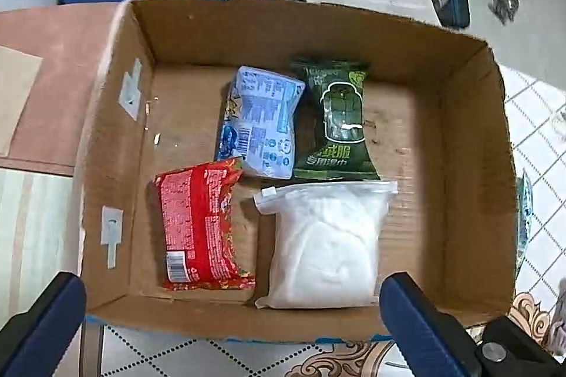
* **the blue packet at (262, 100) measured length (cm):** 9.5
